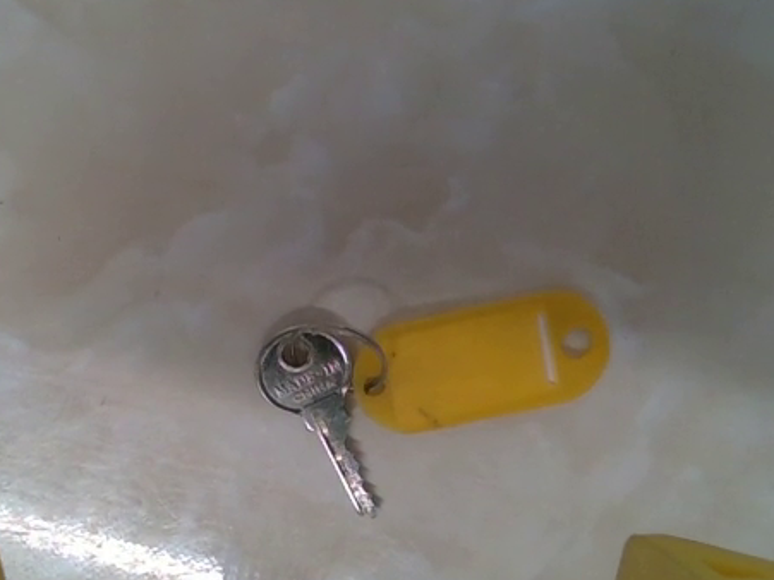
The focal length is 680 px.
Prompt: Required end-effector translation to the silver key at (316, 393)?
Response: 0.1 inches right, 0.1 inches up, 1.7 inches forward

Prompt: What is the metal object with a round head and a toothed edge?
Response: It is a key.

Prompt: lateral offset of the oblong yellow plastic tag at (488, 359) from the gripper fingers?
Response: 1.3 inches right

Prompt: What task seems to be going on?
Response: Probably picking up a tagged key

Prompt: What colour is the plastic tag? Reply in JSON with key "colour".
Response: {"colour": "yellow"}

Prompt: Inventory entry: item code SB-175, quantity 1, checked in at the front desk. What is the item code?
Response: The item code is SB-175.

Prompt: Vertical offset of the oblong yellow plastic tag at (488, 359) w.r.t. gripper axis, tool frame.
Response: 0.4 inches up

